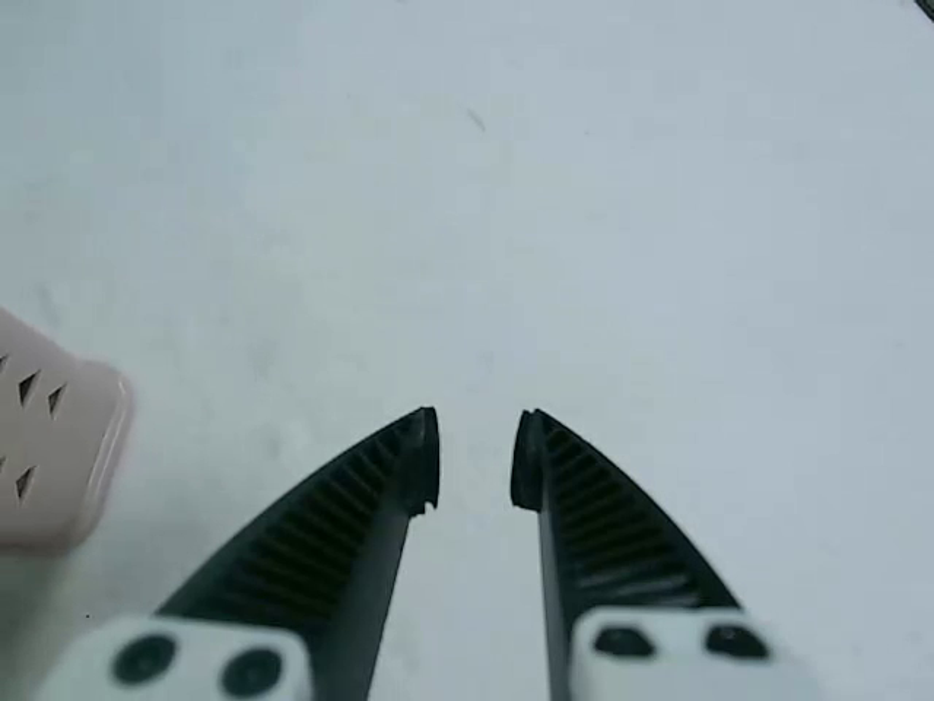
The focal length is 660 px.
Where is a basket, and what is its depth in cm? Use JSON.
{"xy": [51, 454], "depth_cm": 21.7}
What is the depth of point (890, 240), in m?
0.319
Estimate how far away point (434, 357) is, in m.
0.281
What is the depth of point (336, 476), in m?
0.112
